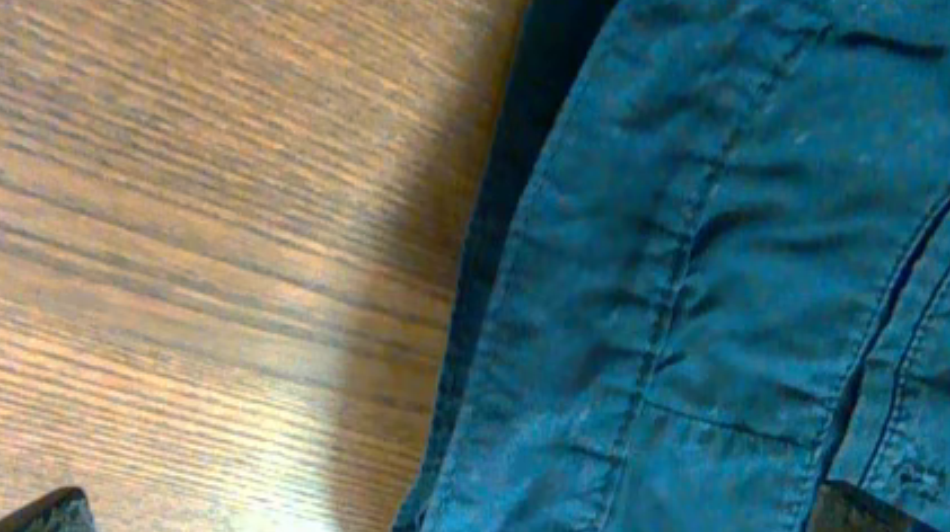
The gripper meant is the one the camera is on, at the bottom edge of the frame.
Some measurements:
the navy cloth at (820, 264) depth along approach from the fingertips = 110 millimeters
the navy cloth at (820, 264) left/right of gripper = right
